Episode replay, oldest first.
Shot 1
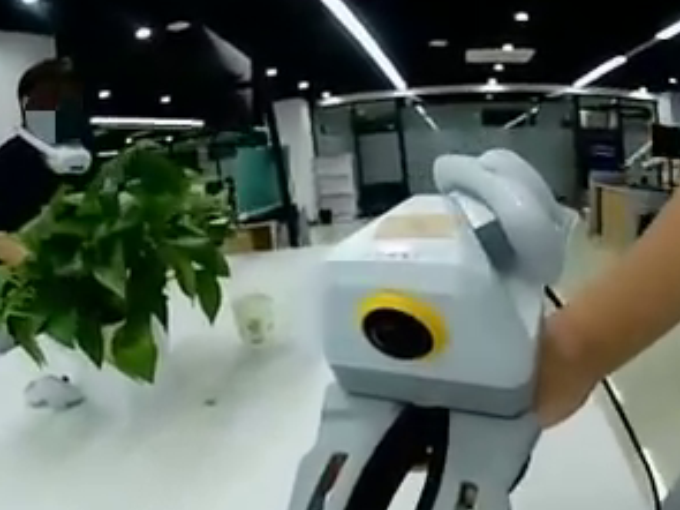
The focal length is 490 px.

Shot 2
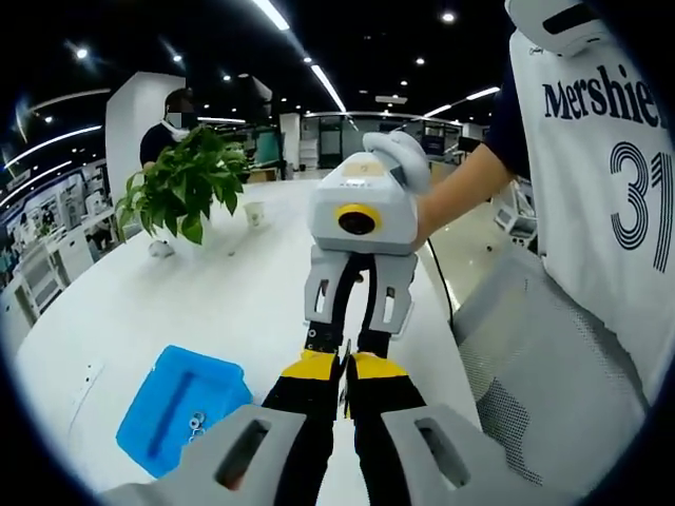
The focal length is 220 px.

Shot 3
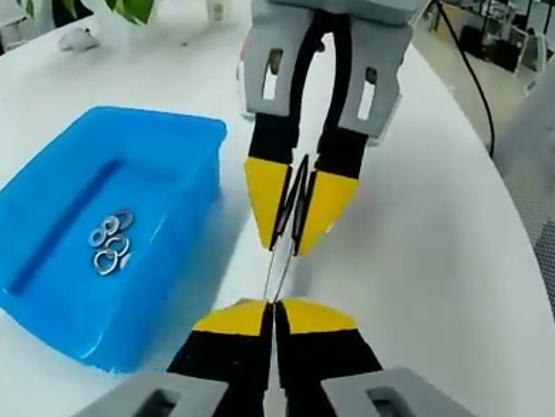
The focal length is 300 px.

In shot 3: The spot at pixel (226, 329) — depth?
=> approximately 0.09m
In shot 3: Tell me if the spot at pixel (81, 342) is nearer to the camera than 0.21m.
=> yes
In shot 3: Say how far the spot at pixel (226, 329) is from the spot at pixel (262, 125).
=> approximately 0.09m
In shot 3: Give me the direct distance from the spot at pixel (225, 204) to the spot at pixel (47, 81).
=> approximately 0.44m
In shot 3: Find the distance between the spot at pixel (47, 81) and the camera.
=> approximately 0.37m
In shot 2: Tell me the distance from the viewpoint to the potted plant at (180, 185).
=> approximately 0.36m
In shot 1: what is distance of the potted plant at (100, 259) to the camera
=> approximately 0.49m
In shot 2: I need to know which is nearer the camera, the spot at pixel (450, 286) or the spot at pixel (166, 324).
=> the spot at pixel (166, 324)
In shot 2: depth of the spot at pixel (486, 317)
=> approximately 0.27m
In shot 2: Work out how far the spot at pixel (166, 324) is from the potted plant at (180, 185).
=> approximately 0.28m
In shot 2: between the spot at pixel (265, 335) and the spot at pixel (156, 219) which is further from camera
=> the spot at pixel (156, 219)
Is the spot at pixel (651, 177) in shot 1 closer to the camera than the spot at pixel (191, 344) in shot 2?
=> no
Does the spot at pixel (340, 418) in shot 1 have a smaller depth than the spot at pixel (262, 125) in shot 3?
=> no
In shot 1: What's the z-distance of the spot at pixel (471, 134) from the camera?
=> approximately 5.74m
